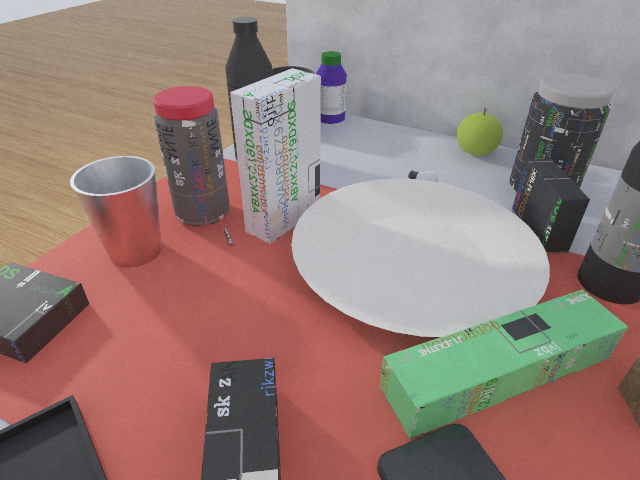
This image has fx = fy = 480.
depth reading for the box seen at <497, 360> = 349 mm
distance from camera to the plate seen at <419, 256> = 500 mm
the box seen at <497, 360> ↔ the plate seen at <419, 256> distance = 169 mm
